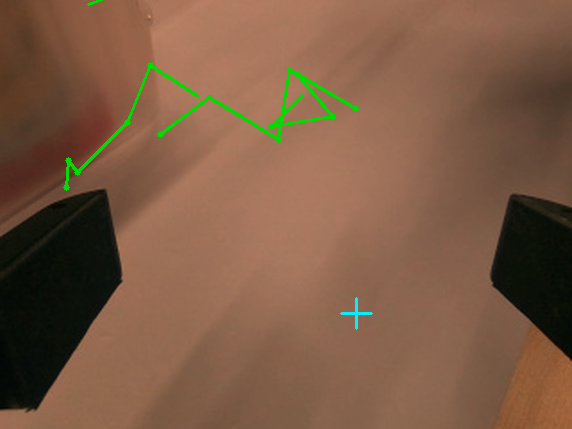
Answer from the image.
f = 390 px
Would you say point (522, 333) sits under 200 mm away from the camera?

yep

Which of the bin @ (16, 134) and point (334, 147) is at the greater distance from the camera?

point (334, 147)

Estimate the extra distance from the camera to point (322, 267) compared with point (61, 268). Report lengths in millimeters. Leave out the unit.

85

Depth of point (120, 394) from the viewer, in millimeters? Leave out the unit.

126

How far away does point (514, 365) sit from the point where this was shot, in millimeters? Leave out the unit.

139

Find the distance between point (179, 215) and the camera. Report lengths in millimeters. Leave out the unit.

167

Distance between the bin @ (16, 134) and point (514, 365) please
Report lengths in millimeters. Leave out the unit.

198

